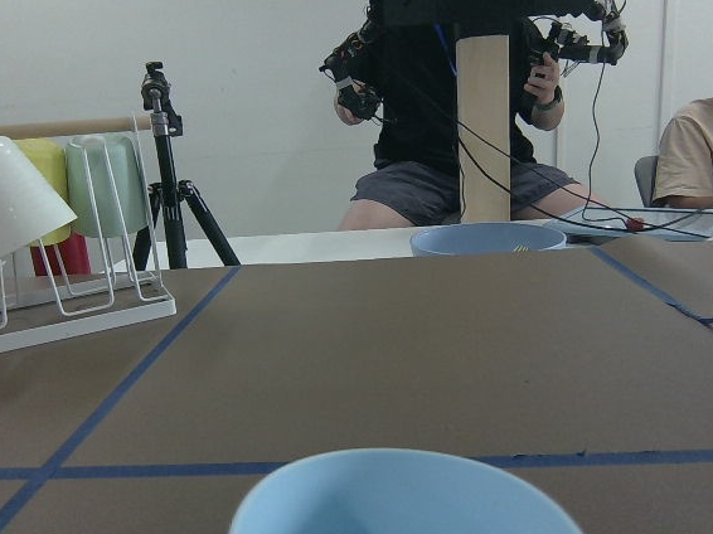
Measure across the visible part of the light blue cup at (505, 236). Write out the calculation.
Actual size: about 19.6 cm
Endpoints: (411, 241), (563, 233)
Size in pixels = sqrt((563 - 411)^2 + (241 - 233)^2) = 152 px
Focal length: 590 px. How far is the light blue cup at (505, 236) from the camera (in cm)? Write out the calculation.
Depth = focal length * actual size / size in pixels = 590 * 19.6 / 152 = 76.1 cm
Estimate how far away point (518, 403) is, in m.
0.331
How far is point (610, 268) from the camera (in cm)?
56.7
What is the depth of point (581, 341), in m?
0.407
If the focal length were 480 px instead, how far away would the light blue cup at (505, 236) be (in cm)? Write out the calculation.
Depth = focal length * actual size / size in pixels = 480 * 19.6 / 152 = 61.9 cm
